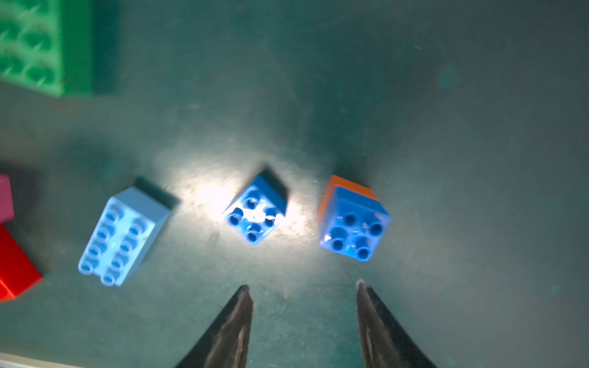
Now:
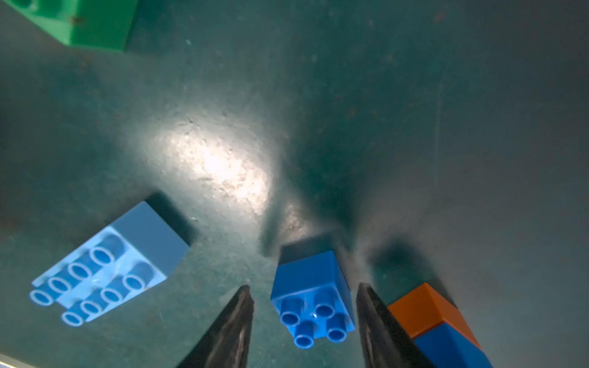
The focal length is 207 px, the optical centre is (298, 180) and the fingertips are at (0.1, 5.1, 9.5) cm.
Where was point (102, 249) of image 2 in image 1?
[108, 210]
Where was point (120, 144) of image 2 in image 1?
[108, 152]
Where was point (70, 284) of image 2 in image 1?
[98, 248]
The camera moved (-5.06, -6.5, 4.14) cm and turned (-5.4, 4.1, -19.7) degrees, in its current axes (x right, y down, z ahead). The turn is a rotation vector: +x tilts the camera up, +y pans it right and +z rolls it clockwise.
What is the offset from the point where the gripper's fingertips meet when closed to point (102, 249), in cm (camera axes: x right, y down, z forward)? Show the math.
Match in image 1: (108, 210)
Lens distortion: small
Corrected for the turn = (108, 210) rotated by (5.4, -4.1, 19.7) degrees = (82, 119)
Disparity in y = 119 − 249 = -130 px
Pixels from centre = 119 − 180 = -61 px
Depth = (focal length × move down − pixels from centre × move ahead) / disparity = (207 × (-6.5) − (-61) × 4.14) / (-130) = (-1345.5 − (-252.54)) / (-130) = -1092.96 / (-130) = 8.4 cm
Right of the camera ≈ -8.0 cm
Down from the camera ≈ 2.6 cm
Offset = (right, down, depth) − fingertips = (-8.0, 2.6, 8.4) − (0.1, 5.1, 9.5) = (-8.1, -2.5, -1.1) cm
If I closed now, would that point be between the fingertips? no
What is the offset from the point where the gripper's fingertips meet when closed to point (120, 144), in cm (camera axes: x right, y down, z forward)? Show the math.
Match in image 1: (108, 152)
Lens distortion: small
Corrected for the turn = (108, 152) rotated by (5.4, -4.1, 19.7) degrees = (99, 57)
Disparity in y = 57 − 144 = -87 px
Pixels from centre = 57 − 180 = -123 px
Depth = (focal length × move down − pixels from centre × move ahead) / disparity = (207 × (-6.5) − (-123) × 4.14) / (-87) = (-1345.5 − (-509.22)) / (-87) = -836.28 / (-87) = 9.6 cm
Right of the camera = (x − centre x) × depth / focal length = (120 − 298) × 9.6 / 207 = -8.3 cm
Down from the camera = (y − centre y) × depth / focal length = (144 − 180) × 9.6 / 207 = -1.7 cm
Offset = (right, down, depth) − fingertips = (-8.3, -1.7, 9.6) − (0.1, 5.1, 9.5) = (-8.4, -6.8, 0.1) cm
If I closed now, would that point be between the fingertips? no
